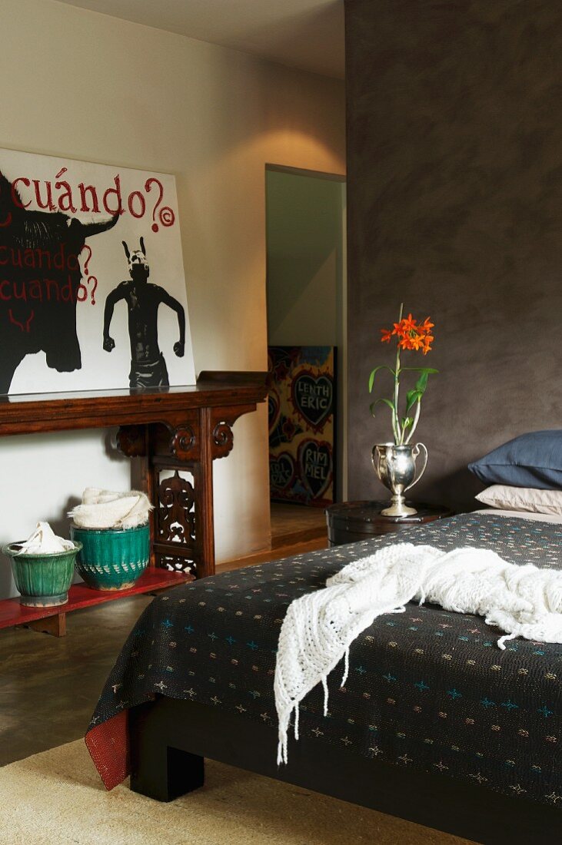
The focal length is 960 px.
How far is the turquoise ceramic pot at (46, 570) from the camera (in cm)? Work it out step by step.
Opposite edges: (4, 550), (79, 550)
Actual size: about 27.3 cm
Size in pixels = 79 - 4 = 75 px
Distance from the camera = focal length * actual size / size in pixels = 960 * 27.3 / 75 = 349.4 cm
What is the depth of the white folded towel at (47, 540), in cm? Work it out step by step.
Opposite edges: (20, 546), (74, 546)
Actual size: about 19.6 cm
Size in pixels = 74 - 20 = 54 px
Distance from the camera = focal length * actual size / size in pixels = 960 * 19.6 / 54 = 348.4 cm
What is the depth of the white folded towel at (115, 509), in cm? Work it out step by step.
Opposite edges: (67, 513), (149, 516)
Actual size: about 32.0 cm
Size in pixels = sqrt((149 - 67)^2 + (516 - 513)^2) = 82 px
Distance from the camera = focal length * actual size / size in pixels = 960 * 32.0 / 82 = 374.6 cm
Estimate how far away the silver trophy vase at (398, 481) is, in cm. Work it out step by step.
Opposite edges: (399, 445), (399, 518)
Actual size: about 26.0 cm
Size in pixels = 518 - 445 = 73 px
Distance from the camera = focal length * actual size / size in pixels = 960 * 26.0 / 73 = 341.9 cm
